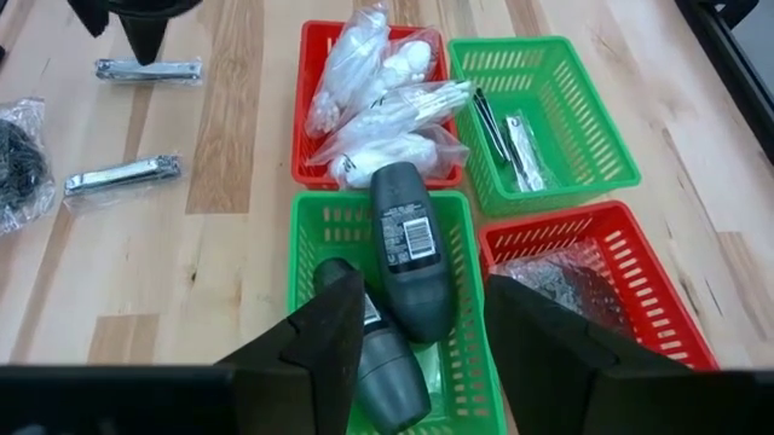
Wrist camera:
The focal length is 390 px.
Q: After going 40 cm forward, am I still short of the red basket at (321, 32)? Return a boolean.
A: False
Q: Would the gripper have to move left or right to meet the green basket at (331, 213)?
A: Left
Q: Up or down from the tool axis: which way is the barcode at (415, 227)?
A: Down
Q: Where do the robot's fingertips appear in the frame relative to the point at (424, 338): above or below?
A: Above
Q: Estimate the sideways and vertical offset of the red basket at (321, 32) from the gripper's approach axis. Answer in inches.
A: Left by 2.5 in and up by 3.5 in
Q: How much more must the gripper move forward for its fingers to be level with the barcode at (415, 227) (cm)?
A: 11.8 cm
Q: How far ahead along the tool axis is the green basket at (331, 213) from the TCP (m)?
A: 0.149 m
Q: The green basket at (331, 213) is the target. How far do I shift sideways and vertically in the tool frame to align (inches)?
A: Left by 1.8 in and down by 1.2 in
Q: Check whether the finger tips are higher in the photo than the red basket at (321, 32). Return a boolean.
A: False
